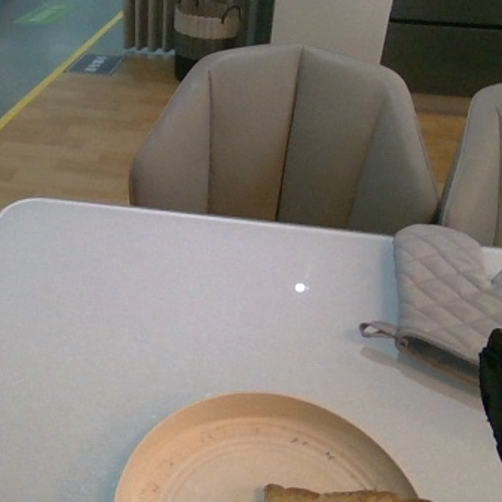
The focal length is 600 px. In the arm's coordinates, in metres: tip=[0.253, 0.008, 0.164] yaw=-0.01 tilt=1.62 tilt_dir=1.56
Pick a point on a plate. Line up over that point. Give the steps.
Plate: pixel (196, 480)
Spot straight below the gripper: below the picture
Error right in the picture ≈ 0.015 m
Error up in the picture ≈ 0.238 m
Picture right, in the arm's axes = (cos(yaw), sin(yaw)) = (cos(-0.01), sin(-0.01)) = (1.000, -0.010)
Picture up, in the arm's axes = (-sin(yaw), cos(yaw)) = (0.010, 1.000)
Move = error right × picture right + error up × picture up = 0.015 × (1.000, -0.010) + 0.238 × (0.010, 1.000) = (0.017, 0.238) m
Goal = tip + move = (0.253, 0.008) + (0.017, 0.238) = (0.270, 0.246) m
Length of the move = √(0.017² + 0.238²) = 0.239 m
Lined up already (within 0.02 m)? 0.239 ≥ 0.02, so no
